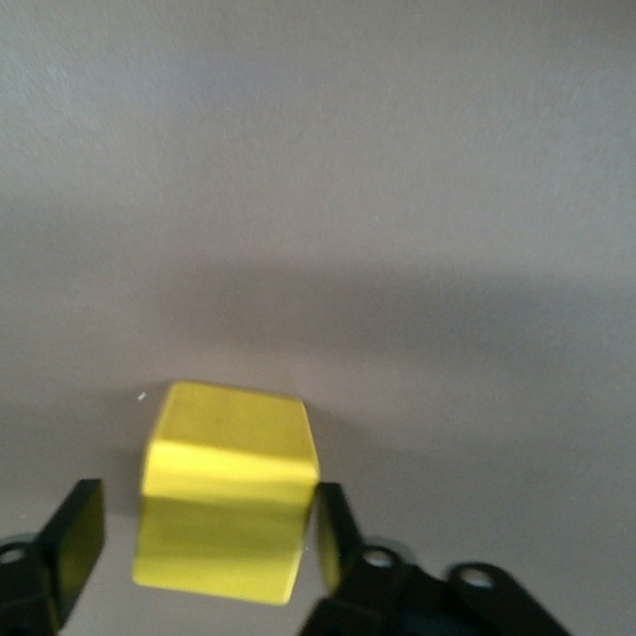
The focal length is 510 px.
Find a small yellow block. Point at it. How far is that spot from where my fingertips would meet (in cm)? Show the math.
Where the fingertips would meet: at (213, 506), depth ≈ 16.4 cm
Small yellow block: at (231, 467), depth ≈ 14.9 cm
Ahead = object depth - fingertip depth = 14.9 - 16.4 = -1.5 cm
Right of the fingertips ≈ 0.6 cm
Down from the fingertips ≈ -1.7 cm
Total distance = √(ahead² + right² + down²) = √((-1.5)² + 0.6² + (-1.7)²) = 2.3 cm
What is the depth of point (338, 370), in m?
0.19
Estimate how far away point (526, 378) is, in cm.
19.1
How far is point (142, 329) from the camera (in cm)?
18.8
